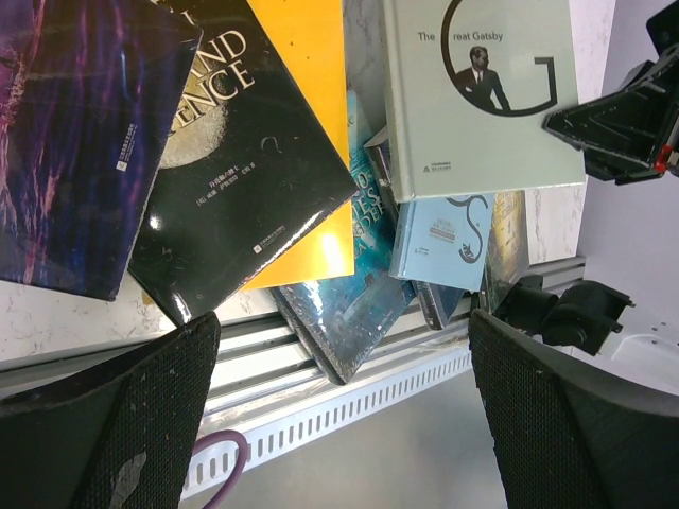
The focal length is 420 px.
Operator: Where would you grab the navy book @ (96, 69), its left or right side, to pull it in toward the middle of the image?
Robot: right
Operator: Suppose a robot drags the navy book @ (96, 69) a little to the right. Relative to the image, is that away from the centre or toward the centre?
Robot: toward the centre
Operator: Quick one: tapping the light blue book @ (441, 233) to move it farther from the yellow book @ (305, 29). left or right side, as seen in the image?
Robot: left
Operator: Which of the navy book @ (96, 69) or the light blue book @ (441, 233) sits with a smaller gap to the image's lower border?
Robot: the light blue book
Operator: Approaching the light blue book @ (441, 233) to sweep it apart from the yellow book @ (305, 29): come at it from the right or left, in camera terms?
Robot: left
